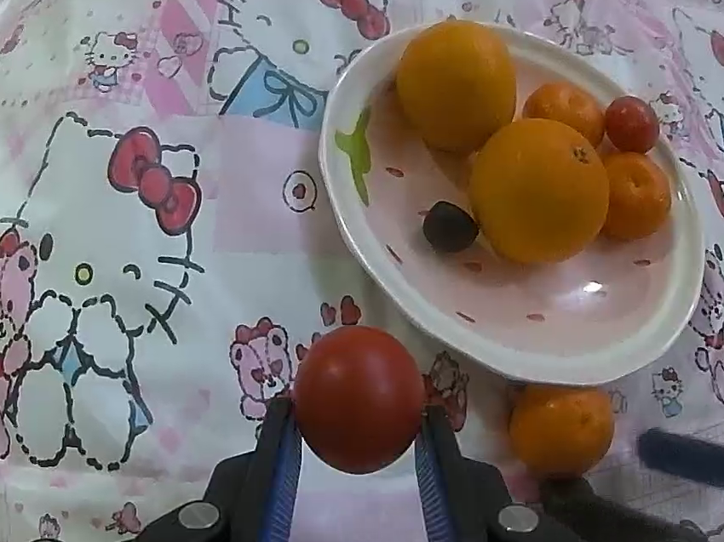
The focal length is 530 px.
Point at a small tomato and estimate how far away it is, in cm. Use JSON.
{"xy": [632, 123], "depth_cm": 22.9}
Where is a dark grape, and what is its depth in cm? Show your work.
Position in the image: (449, 227)
Edge pixels: (429, 209), (468, 248)
Apparent span = sqrt((468 - 429)**2 + (248 - 209)**2) = 55 px
Physical span ~ 2.3 cm
Depth = focal length * physical span / apparent span = 530 * 2.3 / 55 = 22.2 cm
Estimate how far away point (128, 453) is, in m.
0.158
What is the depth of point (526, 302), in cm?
22.6
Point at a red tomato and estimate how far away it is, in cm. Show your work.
Position in the image: (358, 397)
Edge pixels: (319, 338), (398, 457)
Apparent span = sqrt((398 - 319)**2 + (457 - 338)**2) = 143 px
Physical span ~ 3.0 cm
Depth = focal length * physical span / apparent span = 530 * 3.0 / 143 = 11.1 cm
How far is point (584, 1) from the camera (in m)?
0.300
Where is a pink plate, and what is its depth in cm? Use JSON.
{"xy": [575, 328], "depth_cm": 22.0}
